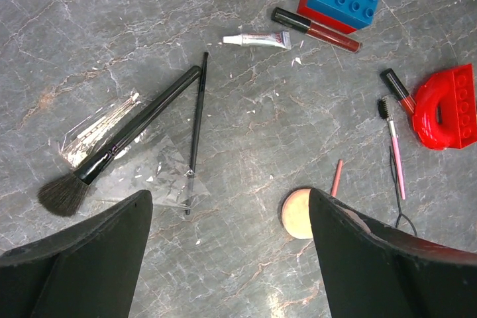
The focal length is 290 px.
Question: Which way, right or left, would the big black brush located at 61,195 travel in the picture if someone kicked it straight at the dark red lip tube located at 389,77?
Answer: right

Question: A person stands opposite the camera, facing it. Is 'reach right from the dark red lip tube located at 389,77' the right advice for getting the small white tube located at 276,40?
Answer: yes

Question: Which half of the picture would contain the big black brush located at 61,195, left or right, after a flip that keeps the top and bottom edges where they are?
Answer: right

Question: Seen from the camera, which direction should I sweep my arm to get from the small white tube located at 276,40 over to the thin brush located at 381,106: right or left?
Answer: right

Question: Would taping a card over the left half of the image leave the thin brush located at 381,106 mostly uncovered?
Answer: yes

